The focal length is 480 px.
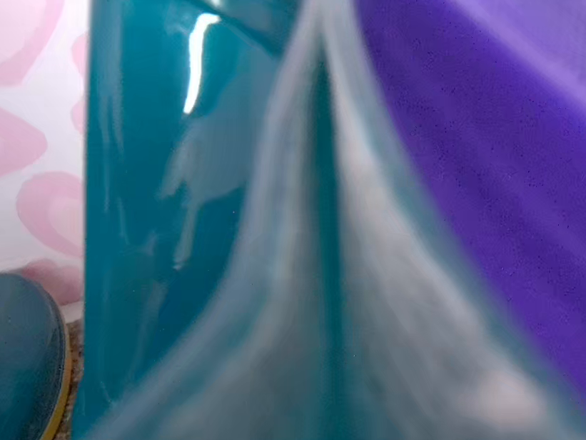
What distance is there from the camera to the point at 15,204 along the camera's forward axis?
0.36m

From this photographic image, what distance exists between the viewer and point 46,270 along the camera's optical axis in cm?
39.3

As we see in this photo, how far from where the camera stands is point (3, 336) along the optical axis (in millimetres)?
307

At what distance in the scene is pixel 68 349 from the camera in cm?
34.5

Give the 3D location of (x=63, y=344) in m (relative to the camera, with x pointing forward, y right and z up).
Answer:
(0.338, -0.146, -0.079)

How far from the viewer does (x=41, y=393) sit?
0.30 meters

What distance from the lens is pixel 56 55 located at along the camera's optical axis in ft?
1.04

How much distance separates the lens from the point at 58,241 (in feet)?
1.25

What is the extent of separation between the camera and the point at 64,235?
381 mm

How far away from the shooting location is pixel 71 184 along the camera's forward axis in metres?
0.36

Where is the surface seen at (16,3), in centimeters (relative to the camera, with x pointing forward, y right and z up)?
(29.9, -13.8, 10.1)
